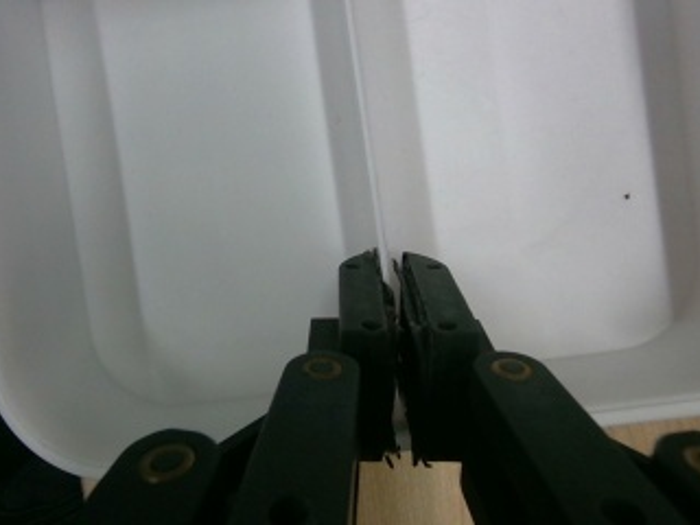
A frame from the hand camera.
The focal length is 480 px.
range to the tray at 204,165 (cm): 17.1
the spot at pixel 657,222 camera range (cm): 17.0
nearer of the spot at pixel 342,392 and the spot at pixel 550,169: spot at pixel 342,392
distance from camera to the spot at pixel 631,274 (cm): 17.0
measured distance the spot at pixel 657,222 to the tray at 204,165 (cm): 16.4
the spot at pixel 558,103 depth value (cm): 17.1
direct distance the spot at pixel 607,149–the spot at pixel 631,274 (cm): 4.6
